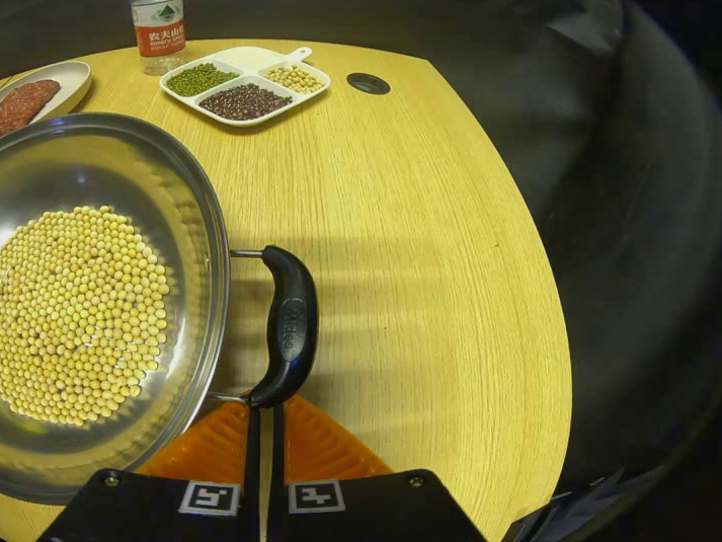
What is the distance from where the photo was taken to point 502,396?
0.218 m

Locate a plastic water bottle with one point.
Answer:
[158,10]

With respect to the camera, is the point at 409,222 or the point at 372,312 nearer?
the point at 372,312

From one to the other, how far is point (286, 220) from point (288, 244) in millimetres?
23

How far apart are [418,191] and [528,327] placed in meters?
0.166

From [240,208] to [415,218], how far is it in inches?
5.61

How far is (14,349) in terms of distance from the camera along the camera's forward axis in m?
0.113

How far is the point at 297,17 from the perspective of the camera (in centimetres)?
35.1

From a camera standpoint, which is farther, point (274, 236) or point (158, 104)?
point (158, 104)

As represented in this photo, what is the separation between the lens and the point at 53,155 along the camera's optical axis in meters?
0.142

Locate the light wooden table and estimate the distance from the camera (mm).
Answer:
(425, 223), 269 mm

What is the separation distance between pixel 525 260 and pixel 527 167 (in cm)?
47.4

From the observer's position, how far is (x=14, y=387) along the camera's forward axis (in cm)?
10.3

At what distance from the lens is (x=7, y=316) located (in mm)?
119

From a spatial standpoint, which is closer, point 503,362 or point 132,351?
point 132,351

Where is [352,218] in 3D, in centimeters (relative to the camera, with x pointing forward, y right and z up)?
(25.0, -0.5, 4.6)

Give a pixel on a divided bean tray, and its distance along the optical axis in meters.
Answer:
[245, 84], 0.287 meters

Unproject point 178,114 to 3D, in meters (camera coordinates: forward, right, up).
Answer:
(0.259, -0.175, 0.185)

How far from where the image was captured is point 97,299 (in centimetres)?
15.3

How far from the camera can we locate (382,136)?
0.309 metres
